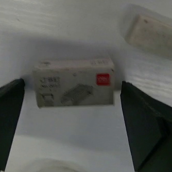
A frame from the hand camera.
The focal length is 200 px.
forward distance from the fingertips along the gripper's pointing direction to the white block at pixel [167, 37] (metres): 0.012
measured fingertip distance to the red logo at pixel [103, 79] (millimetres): 29
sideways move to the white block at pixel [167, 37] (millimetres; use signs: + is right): +63
